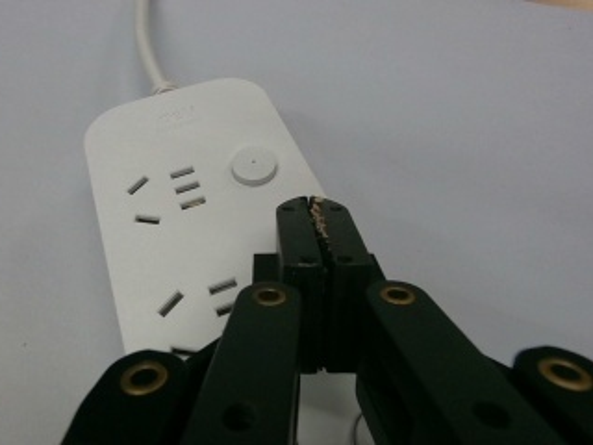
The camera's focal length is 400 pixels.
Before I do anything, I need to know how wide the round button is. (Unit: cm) 1.4cm
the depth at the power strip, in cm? 13.1cm
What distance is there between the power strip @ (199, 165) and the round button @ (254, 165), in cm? 1.8cm
